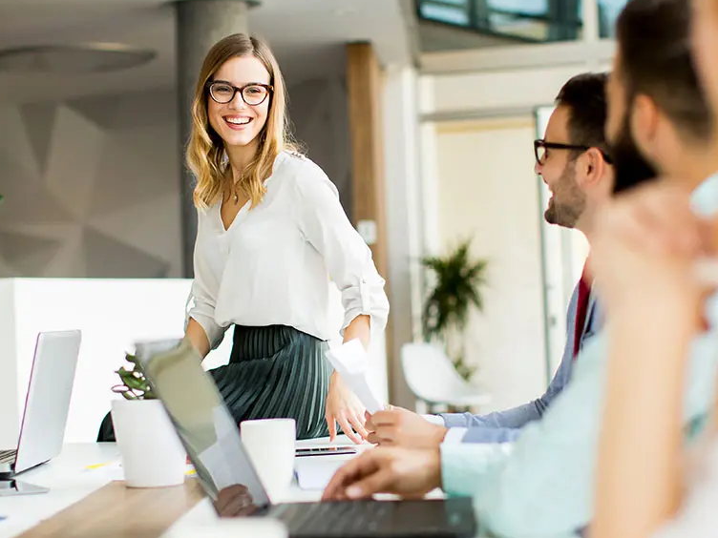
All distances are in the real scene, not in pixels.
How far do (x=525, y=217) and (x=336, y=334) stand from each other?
6.75m

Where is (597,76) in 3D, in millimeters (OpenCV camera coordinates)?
(440, -355, 2158)

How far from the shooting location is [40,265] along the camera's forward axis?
37.8 ft

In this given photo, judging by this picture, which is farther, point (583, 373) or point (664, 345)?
point (583, 373)

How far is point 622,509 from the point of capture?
0.89 m

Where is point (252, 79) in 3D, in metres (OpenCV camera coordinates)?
(-0.28, -0.51, 3.13)

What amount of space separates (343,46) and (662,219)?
835cm

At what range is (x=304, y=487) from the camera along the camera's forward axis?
1.78m

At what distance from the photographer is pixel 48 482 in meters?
1.97

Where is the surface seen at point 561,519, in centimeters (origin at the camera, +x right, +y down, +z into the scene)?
(23, 29, 133)

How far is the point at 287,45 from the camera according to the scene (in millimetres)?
9047

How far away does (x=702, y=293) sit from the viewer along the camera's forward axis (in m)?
1.07

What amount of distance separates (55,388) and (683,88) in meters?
1.30

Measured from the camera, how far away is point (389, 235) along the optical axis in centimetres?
958

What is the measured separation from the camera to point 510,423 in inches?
91.4

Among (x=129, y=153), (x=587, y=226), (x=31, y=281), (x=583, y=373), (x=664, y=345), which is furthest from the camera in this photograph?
(x=129, y=153)

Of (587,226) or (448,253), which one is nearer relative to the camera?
(587,226)

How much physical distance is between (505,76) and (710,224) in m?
8.88

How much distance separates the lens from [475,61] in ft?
31.8

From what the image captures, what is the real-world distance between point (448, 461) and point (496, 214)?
8.34 meters

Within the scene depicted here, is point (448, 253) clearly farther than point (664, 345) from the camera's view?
Yes

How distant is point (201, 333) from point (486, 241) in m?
6.92

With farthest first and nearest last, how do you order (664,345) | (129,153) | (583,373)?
(129,153), (583,373), (664,345)
